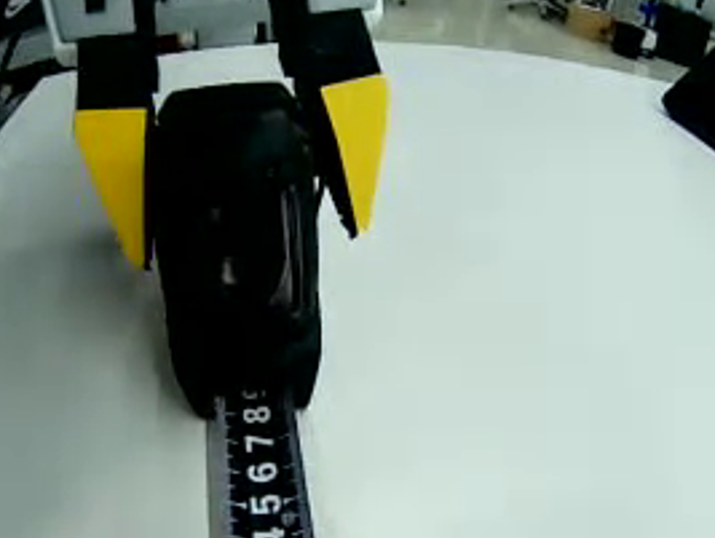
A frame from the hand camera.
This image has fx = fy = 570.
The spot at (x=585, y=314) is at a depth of 0.219 metres.
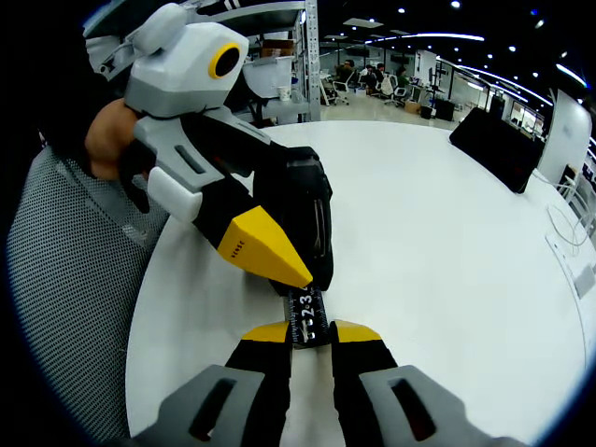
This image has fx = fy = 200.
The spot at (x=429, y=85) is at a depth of 3.204 metres.
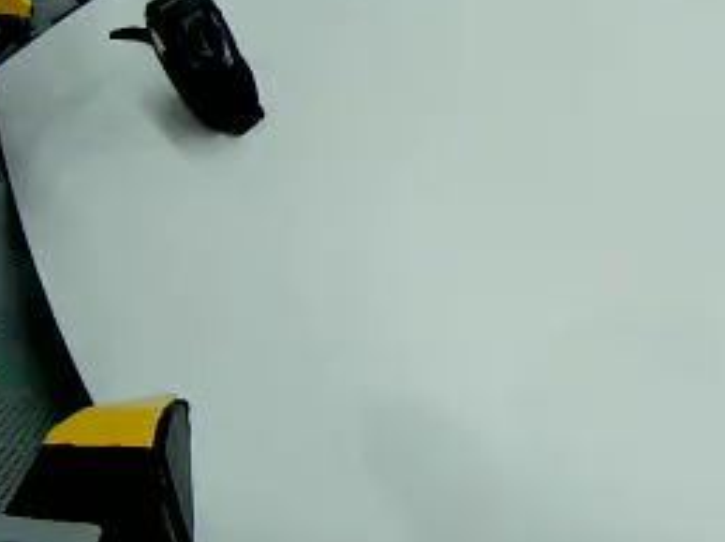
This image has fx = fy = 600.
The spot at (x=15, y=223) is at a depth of 0.414 metres.
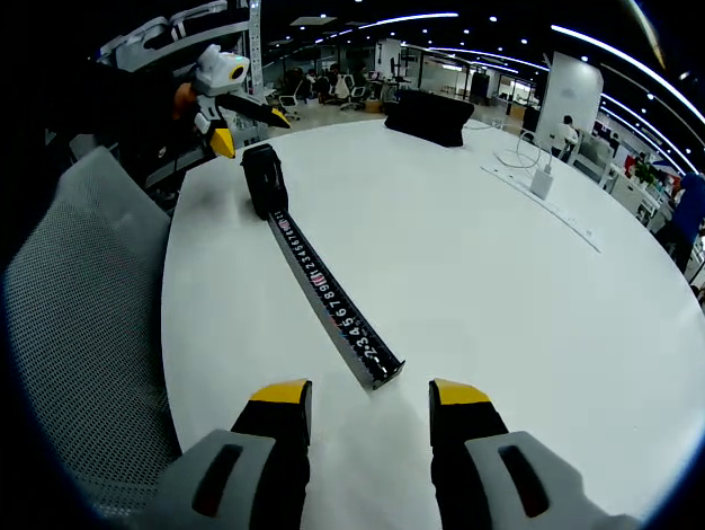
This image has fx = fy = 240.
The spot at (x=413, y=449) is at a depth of 0.116 metres.
